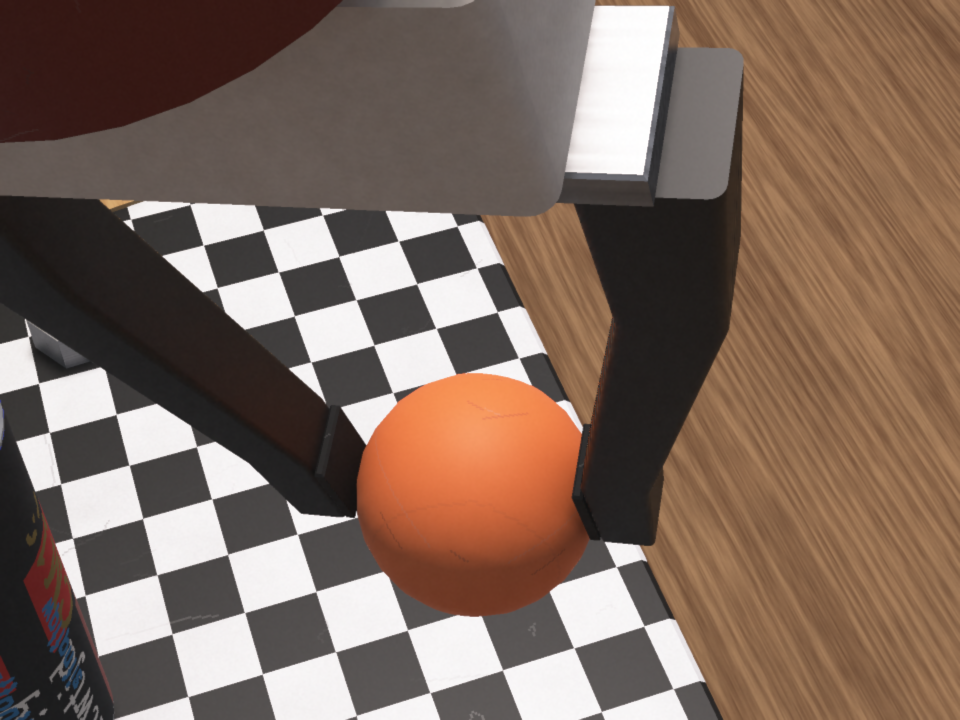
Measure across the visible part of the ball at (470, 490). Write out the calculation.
True size ≈ 4.2 cm
Opposite edges: (461, 374), (480, 616)
Size in the image = sqrt((480 - 461)^2 + (616 - 374)^2) = 243 px
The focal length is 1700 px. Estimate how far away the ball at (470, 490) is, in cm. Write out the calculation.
Depth = focal length * true size / size in the image = 1700 * 4.2 / 243 = 29.4 cm
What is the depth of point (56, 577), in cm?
40.3
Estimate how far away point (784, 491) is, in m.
1.257
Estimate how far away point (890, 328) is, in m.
1.357
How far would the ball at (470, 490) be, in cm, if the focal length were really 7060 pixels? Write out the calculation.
Depth = focal length * true size / size in the image = 7060 * 4.2 / 243 = 122.0 cm
